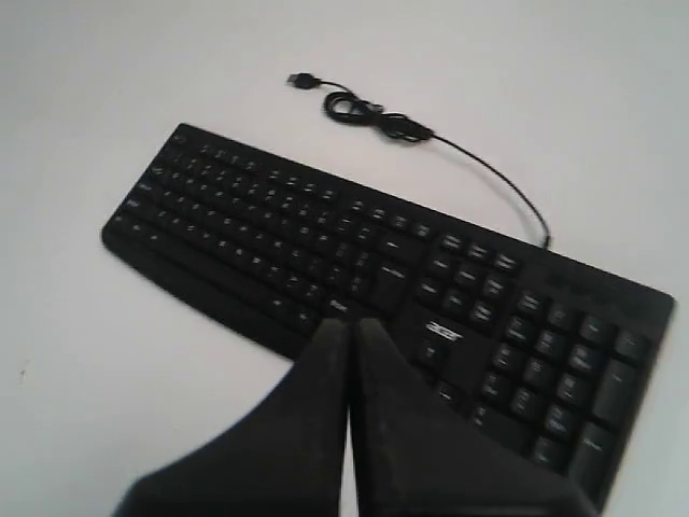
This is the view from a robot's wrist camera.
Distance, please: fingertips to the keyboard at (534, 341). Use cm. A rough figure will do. That's about 23 cm.
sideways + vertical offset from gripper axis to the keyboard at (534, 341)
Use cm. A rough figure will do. Shift 12 cm right and 10 cm down.
